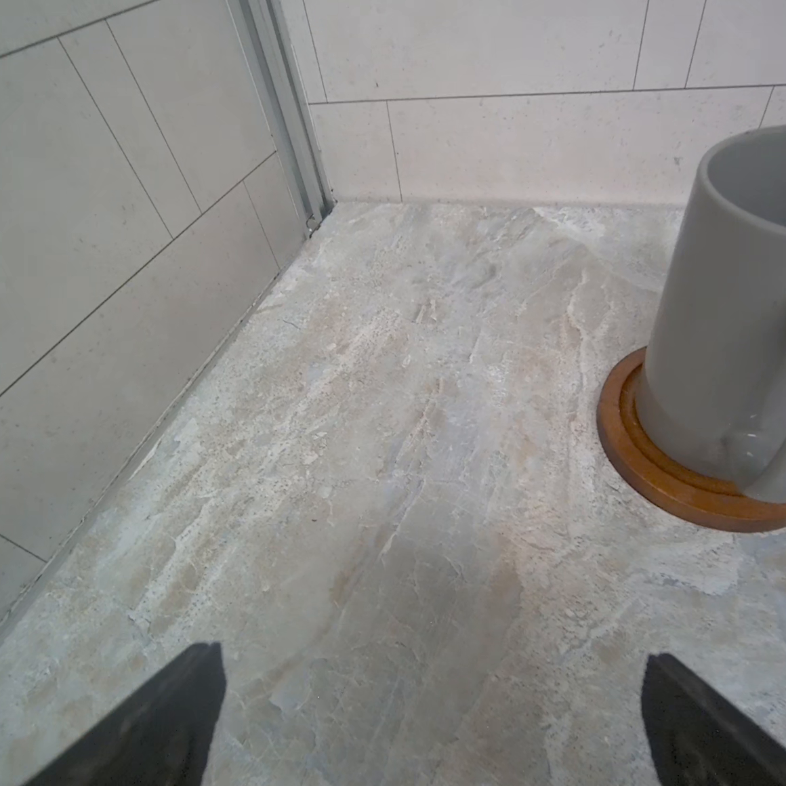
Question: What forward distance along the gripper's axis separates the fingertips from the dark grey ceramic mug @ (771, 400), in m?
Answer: 0.086

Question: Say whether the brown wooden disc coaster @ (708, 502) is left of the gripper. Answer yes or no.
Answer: no

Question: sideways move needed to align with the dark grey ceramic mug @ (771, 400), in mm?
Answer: 121 right

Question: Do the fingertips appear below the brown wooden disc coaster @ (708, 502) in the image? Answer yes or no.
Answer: yes

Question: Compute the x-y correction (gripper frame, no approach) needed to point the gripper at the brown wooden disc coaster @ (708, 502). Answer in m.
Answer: 0.120 right and 0.043 down

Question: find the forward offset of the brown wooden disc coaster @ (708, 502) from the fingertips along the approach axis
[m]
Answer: 0.099

